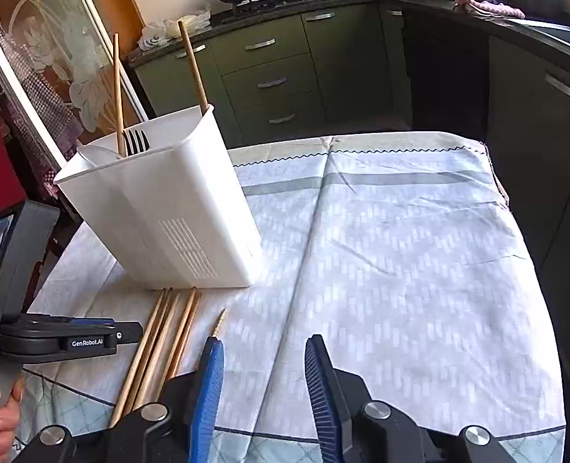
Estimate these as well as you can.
Question: How far does the dark fork lie from the point of view of this shot? Answer in a sentence.
Answer: The estimated depth of the dark fork from the camera is 10.6 in.

Question: How far is it from the spot at x=507, y=366 over to the spot at x=385, y=62? Answer in a sentence.
Answer: A string stretched from the spot at x=507, y=366 to the spot at x=385, y=62 would measure 69.4 in.

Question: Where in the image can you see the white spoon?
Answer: There isn't a white spoon in this view.

Question: Give me the range from the camera to the spot at x=489, y=123. Answer in a sentence.
Answer: Seen from the camera, the spot at x=489, y=123 lies at a depth of 35.2 in.

